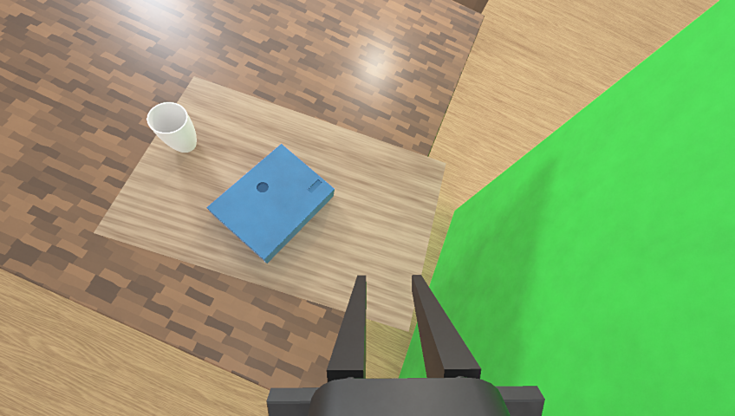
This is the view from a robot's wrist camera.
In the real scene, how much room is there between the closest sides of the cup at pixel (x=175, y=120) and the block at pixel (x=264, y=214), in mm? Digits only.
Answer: 89
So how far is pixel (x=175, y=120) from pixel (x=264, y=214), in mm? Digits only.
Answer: 192
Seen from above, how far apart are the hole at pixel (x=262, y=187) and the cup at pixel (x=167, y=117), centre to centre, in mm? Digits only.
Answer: 144
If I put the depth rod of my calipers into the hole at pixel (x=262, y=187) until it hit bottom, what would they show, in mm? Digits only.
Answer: 7
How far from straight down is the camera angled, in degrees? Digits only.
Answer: 22
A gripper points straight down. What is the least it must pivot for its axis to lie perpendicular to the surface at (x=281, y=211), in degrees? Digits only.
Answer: 0
